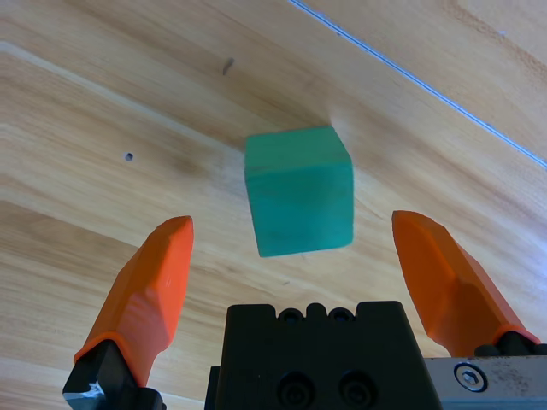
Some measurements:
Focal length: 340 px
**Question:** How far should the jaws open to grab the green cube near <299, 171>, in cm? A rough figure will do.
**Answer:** 4 centimetres

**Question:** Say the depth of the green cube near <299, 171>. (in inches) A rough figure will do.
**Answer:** 5 inches

